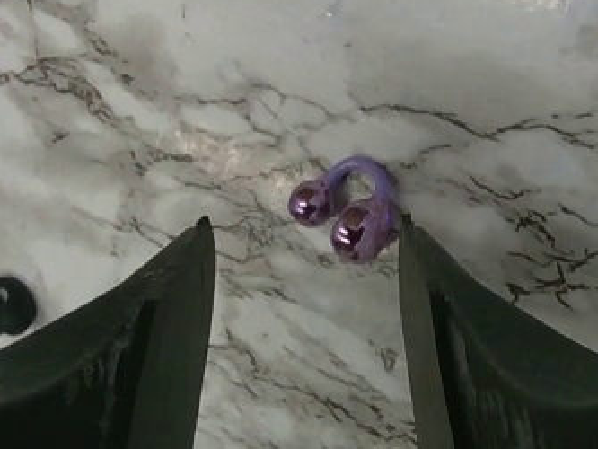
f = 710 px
Check: the spot at column 428, row 106 nearer than 0.4 metres to camera? Format: JSON
Answer:
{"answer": true}
Distance of the spot at column 22, row 54 relative to the spot at column 370, row 320 (m)? Format: JSON
Answer:
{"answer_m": 0.148}
Compute the depth of the spot at column 351, row 130 in camera coordinates. Report lengths in m. Format: JSON
Answer:
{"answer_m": 0.193}
